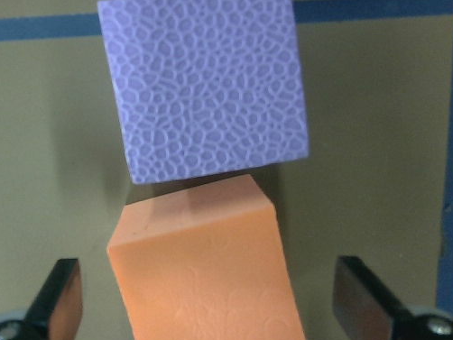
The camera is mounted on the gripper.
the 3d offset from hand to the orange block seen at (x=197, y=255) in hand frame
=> 0.4 centimetres to the left, 1.0 centimetres up, 1.2 centimetres back
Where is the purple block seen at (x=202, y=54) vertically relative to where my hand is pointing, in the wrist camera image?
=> 7.7 centimetres up
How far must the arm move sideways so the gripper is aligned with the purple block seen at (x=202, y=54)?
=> 0.3 centimetres to the left
